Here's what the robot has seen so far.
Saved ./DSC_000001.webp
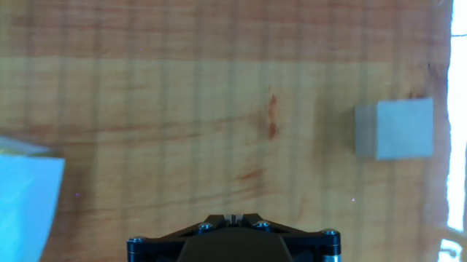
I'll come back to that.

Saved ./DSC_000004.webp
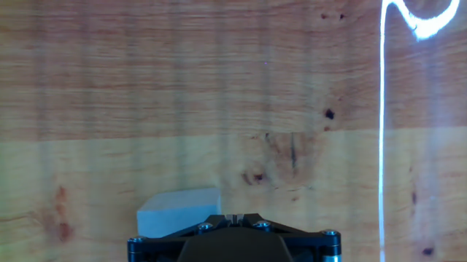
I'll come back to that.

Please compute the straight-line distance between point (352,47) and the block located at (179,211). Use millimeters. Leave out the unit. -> 219
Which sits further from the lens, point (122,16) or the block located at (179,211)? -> point (122,16)
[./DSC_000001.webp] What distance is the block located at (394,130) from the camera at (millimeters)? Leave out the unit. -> 344
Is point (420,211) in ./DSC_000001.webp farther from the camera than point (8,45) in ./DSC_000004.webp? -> Yes.
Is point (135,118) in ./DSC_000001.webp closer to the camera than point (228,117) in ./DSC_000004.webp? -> No.
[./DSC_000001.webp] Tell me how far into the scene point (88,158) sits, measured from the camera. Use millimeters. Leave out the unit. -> 400
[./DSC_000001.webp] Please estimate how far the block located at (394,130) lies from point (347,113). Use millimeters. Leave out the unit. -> 70
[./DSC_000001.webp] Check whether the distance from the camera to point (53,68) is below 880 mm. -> Yes.
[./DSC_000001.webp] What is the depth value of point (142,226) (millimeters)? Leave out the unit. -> 403
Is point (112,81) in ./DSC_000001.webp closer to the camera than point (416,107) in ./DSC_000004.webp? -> No.
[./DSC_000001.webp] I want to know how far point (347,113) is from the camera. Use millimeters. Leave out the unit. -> 404
